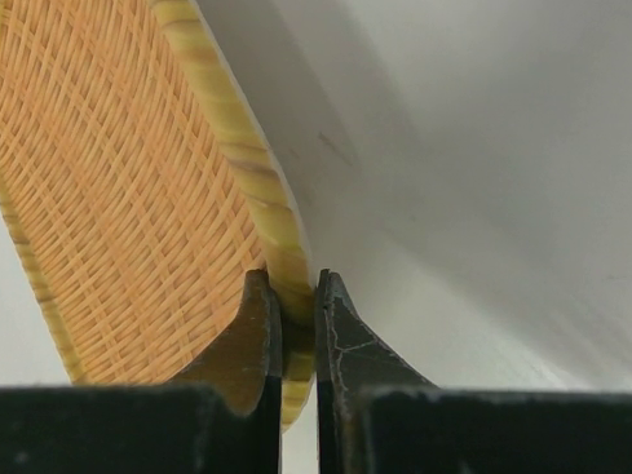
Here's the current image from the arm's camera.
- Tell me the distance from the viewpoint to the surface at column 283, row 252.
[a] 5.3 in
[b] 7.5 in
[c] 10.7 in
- [a] 5.3 in
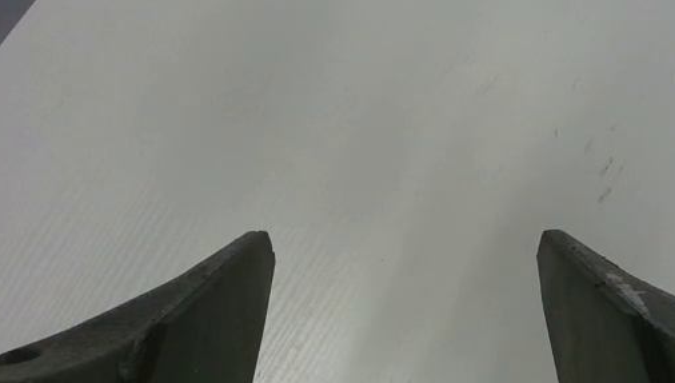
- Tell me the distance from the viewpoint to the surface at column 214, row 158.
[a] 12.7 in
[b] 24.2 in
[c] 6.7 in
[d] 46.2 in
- [a] 12.7 in
